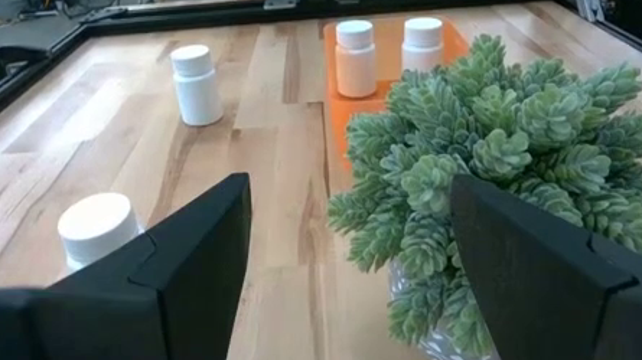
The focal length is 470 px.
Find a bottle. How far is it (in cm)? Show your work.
Position in the image: (355, 51)
Endpoints: (356, 20), (356, 97)
Apparent size = 97 - 20 = 77 px
Physical size: about 6.9 cm
Depth = focal length * physical size / apparent size = 470 * 6.9 / 77 = 42.1 cm
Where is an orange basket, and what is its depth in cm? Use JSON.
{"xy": [387, 38], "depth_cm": 50.6}
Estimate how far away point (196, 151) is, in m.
0.43
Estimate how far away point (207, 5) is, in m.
0.75
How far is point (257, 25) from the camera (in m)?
0.69
